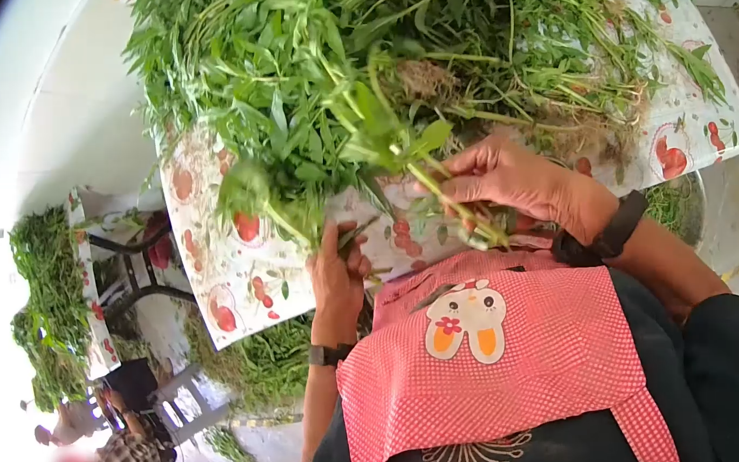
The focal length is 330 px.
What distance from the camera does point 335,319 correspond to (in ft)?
1.243

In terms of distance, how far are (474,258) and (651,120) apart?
0.390 m

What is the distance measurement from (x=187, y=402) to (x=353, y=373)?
2.398m

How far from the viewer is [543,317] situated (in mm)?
209

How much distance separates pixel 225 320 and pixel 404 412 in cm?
57.3

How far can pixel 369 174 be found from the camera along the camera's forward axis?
0.514m

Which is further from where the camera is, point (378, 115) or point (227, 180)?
point (227, 180)

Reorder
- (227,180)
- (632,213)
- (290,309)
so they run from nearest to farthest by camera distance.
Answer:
1. (632,213)
2. (227,180)
3. (290,309)

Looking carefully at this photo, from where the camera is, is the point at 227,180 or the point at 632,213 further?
the point at 227,180

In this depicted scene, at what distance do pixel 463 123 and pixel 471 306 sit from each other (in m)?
0.307

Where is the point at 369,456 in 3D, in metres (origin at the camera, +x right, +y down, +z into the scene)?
(-0.007, 0.142, 0.177)

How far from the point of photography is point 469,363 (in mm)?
202

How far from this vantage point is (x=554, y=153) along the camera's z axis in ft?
1.404

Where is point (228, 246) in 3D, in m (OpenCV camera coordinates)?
(-0.284, 0.025, 0.619)

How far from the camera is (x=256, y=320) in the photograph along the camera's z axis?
62.1 cm

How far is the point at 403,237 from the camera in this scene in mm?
506

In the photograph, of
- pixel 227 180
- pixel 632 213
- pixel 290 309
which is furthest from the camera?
pixel 290 309

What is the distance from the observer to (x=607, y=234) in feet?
0.776

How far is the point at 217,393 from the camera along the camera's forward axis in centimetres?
172.4

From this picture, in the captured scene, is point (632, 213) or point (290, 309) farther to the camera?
point (290, 309)

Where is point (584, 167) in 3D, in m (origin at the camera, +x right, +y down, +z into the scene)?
(0.318, -0.103, 0.419)

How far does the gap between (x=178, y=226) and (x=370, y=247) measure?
1.517ft

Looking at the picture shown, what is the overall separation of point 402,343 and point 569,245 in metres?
0.205
